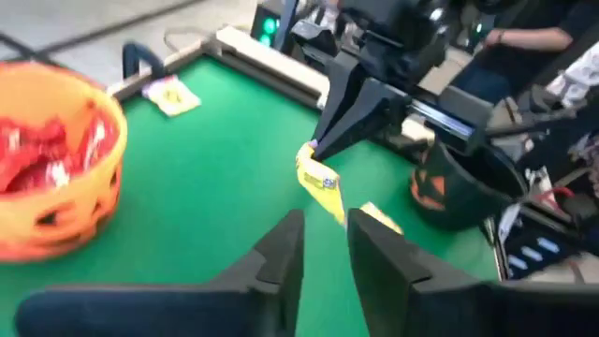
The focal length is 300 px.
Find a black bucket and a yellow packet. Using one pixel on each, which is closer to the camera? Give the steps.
Black bucket: pixel (464, 186), depth ≈ 46.8 cm
Yellow packet: pixel (316, 176), depth ≈ 24.2 cm
Depths: 24.2 < 46.8
Closer: yellow packet
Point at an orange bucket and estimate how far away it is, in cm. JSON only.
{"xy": [52, 216], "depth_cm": 25.9}
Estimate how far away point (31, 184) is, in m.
0.315
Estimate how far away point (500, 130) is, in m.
0.577
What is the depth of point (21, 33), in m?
1.848
